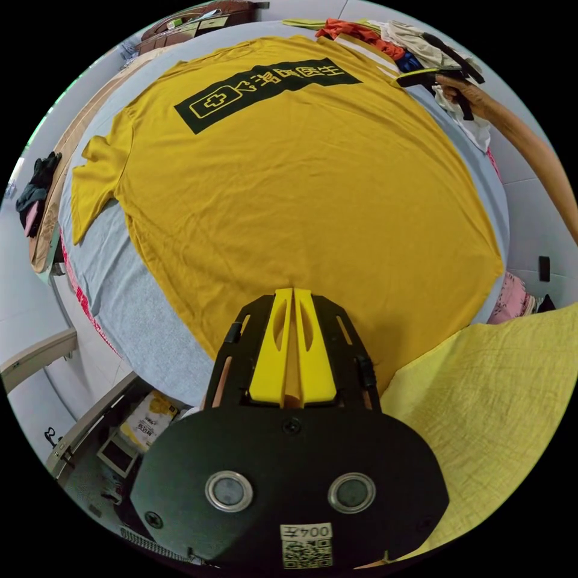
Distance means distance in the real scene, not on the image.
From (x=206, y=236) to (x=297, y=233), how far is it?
4.70 inches

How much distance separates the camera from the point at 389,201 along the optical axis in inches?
6.87

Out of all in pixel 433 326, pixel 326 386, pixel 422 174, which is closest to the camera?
pixel 326 386

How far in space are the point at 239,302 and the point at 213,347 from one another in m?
0.087

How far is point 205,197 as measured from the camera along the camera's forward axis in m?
0.188

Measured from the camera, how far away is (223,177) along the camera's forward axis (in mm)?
181

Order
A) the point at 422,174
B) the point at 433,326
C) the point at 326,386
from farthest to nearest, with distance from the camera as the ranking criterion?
the point at 433,326 > the point at 422,174 > the point at 326,386

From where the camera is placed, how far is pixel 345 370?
0.070m

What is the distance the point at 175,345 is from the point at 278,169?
0.309 m

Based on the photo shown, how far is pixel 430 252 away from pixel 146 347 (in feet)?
1.660

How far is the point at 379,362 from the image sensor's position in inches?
8.76

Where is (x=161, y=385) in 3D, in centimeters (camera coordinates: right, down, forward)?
(-28.5, 19.7, 26.9)

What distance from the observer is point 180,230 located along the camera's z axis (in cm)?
20.0

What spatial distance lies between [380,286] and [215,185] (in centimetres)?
25.3

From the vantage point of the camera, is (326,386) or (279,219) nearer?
(326,386)

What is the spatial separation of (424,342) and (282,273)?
0.241 metres

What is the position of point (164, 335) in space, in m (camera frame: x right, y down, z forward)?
(-0.221, 0.070, 0.239)

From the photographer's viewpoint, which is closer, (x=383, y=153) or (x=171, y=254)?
(x=383, y=153)

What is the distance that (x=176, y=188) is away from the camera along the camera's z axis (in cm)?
18.7

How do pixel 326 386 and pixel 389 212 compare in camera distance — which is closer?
pixel 326 386

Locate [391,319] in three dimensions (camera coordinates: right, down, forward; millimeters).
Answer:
(136, 34, 208)

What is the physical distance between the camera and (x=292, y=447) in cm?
4.0

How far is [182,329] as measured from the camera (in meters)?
0.232
